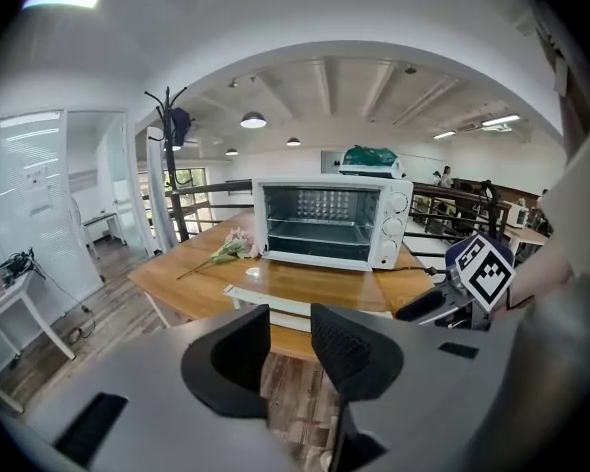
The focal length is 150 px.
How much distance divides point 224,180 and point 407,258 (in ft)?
25.361

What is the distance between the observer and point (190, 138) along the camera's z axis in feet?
11.750

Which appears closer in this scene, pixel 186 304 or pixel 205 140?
pixel 186 304

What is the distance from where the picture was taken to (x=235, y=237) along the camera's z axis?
507 mm

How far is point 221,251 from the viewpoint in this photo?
470mm

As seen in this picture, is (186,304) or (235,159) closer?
(186,304)

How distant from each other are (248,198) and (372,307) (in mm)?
7379

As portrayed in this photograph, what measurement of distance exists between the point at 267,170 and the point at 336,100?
3.798 m

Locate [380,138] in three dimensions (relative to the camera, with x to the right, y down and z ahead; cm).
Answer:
(324.8, -366.7, 462.9)

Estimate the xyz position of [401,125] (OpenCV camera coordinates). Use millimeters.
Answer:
(4060, -4159, 4203)

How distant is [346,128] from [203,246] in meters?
6.222

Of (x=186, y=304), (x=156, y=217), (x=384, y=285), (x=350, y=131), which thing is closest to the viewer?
(x=186, y=304)

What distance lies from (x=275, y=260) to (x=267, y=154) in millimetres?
6445

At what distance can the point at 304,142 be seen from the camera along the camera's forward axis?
5.229m

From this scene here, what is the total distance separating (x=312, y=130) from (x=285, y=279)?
6.165m

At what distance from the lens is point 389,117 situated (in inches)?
161.01

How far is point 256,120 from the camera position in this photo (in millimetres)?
2301

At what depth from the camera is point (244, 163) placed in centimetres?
611.9

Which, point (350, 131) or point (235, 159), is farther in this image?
point (235, 159)

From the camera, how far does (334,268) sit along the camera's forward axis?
443mm

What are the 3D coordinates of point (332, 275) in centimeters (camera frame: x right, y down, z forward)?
(10.6, 11.2, 41.3)

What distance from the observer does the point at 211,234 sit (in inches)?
27.94

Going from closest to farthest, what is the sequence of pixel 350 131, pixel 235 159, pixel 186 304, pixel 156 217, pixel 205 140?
pixel 186 304 → pixel 156 217 → pixel 205 140 → pixel 350 131 → pixel 235 159
